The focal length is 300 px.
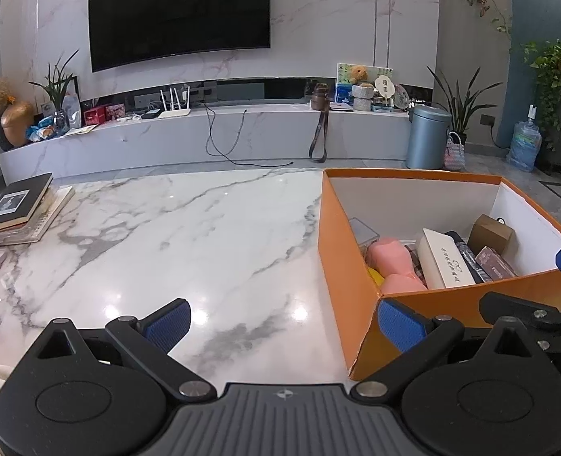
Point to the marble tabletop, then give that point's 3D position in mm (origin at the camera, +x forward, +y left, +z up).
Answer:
(186,243), at (426, 137, -22)

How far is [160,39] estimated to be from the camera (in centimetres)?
148.8

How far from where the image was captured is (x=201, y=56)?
165.0 centimetres

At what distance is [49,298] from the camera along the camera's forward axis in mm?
316

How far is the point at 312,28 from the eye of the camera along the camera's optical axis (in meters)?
1.587

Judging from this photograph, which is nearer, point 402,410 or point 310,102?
point 402,410

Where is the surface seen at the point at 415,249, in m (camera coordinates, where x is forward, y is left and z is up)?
(0.373, -0.179, -0.029)

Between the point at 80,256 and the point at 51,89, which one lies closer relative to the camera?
the point at 80,256

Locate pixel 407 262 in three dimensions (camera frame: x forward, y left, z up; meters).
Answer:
(0.324, -0.145, -0.039)

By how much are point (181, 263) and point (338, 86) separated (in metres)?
1.796

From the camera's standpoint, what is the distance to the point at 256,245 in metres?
0.423

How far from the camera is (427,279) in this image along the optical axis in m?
0.294

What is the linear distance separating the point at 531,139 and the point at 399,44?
1365 millimetres

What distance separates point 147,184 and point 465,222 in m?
0.618

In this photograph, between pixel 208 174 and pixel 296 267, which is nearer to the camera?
pixel 296 267

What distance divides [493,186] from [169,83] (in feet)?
6.360

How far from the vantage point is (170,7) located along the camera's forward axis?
1375 millimetres

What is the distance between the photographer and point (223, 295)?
0.342 m
